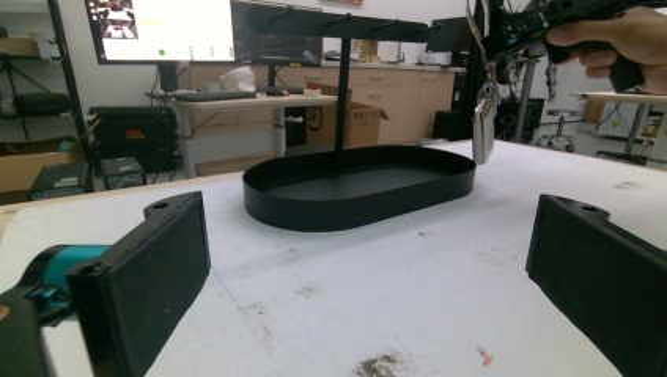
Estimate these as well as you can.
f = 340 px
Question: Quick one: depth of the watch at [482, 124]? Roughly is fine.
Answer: 16 in.

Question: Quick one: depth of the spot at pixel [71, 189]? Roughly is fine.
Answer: 46 in.

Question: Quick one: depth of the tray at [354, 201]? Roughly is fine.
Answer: 12 in.

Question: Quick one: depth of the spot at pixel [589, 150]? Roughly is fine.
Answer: 114 in.

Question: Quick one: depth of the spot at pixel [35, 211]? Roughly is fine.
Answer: 14 in.

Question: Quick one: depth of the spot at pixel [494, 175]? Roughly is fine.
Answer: 21 in.

